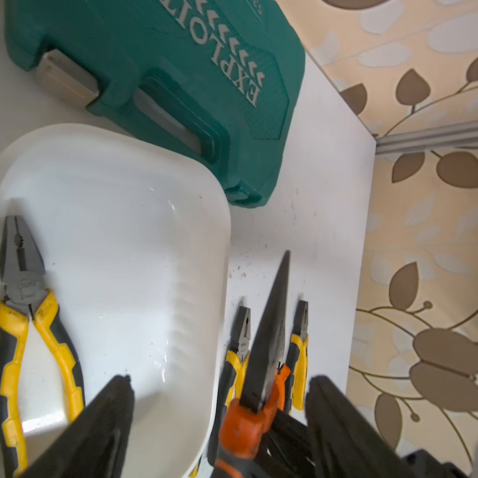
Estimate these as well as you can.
Determine the displacement, expressed in the gripper frame, that brings the fingertips to the teal EXPLOIT case at [171, 83]. Roughly is fine.
39 mm left, 94 mm up, 172 mm forward
